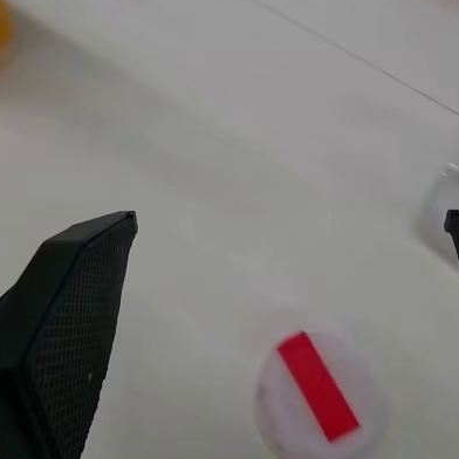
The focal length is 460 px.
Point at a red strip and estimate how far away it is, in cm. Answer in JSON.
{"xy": [336, 418], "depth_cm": 14.5}
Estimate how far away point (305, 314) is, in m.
0.169
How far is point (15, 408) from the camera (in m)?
0.058
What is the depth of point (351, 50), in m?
0.314
